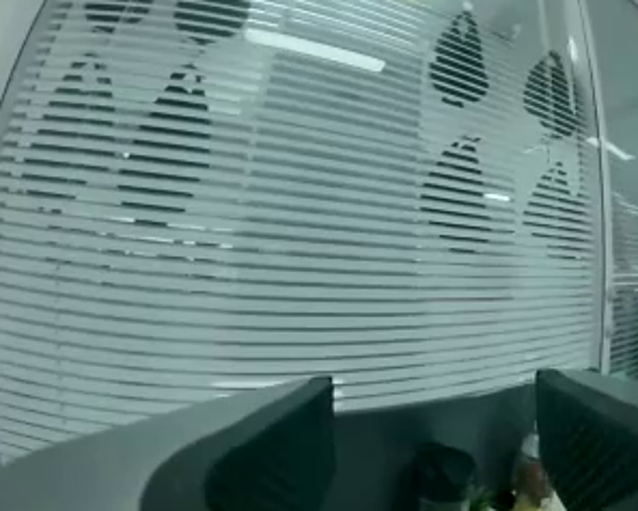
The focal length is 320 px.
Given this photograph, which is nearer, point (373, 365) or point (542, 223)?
point (373, 365)

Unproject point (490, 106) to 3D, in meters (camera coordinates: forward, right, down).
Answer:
(0.587, 0.355, -0.326)

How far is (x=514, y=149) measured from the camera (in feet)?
1.945

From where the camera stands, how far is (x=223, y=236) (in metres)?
0.510

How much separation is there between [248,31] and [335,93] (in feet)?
0.638

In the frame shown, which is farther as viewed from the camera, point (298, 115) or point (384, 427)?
point (298, 115)

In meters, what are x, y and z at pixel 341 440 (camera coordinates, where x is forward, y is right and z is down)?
(0.454, 0.020, 0.269)

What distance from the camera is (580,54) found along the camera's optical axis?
0.613 meters

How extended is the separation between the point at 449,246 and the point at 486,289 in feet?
0.387

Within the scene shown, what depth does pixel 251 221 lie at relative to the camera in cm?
51.9

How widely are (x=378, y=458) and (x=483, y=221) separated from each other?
465 mm

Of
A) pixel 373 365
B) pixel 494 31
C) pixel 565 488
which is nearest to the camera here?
pixel 565 488

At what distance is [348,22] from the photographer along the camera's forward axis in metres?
0.546

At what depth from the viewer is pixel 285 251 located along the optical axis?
524 millimetres

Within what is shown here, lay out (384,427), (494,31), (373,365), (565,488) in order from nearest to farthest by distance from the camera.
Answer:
(565,488) < (384,427) < (373,365) < (494,31)

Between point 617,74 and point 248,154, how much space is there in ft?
3.552

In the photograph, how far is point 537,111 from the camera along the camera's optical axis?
1.975 feet

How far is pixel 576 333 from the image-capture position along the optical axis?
23.58 inches

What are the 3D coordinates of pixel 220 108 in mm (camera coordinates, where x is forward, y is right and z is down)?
(516, -168, -230)

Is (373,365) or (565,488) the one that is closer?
(565,488)

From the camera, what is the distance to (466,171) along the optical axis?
0.578 m

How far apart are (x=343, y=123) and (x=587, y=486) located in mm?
571

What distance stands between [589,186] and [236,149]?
2.662ft
